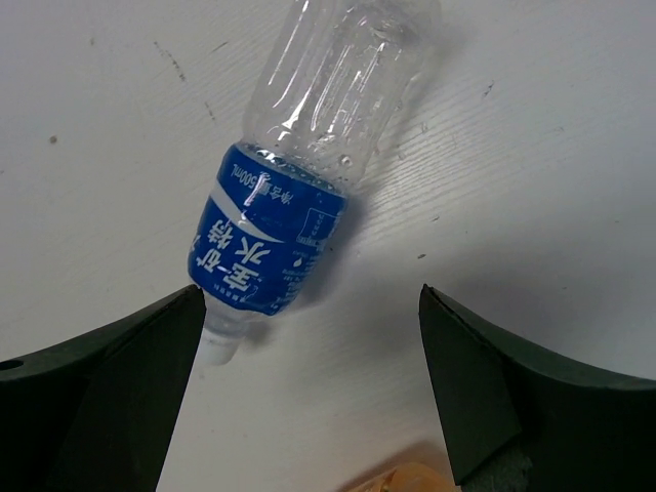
Sweeping your eyes across the image from right to left, which do you reach first, the white cap at (x=217, y=349) or the orange bottle at (x=411, y=477)?
The orange bottle

Turn the picture upside down. Is the white cap at (x=217, y=349) now to the left or right of the blue-labelled bottle at (x=344, y=58)?
Right

If your eyes travel up the frame, which of the orange bottle at (x=411, y=477) or the blue-labelled bottle at (x=344, y=58) is the final one they meet?
The blue-labelled bottle

